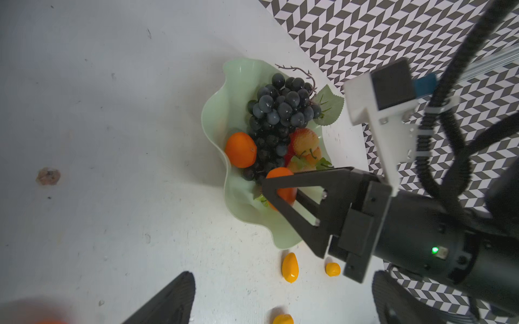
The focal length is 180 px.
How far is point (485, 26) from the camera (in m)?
0.089
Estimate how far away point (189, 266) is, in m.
0.180
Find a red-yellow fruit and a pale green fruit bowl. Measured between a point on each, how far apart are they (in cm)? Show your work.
Red-yellow fruit: at (305, 138), depth ≈ 25.3 cm
Pale green fruit bowl: at (249, 73), depth ≈ 22.1 cm
Difference across the image ≈ 10.2 cm
Depth difference = 25.3 − 22.1 = 3.2 cm
Distance = √(difference across the image² + depth difference²) = √(10.2² + 3.2²) = 10.7 cm
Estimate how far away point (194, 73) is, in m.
0.220
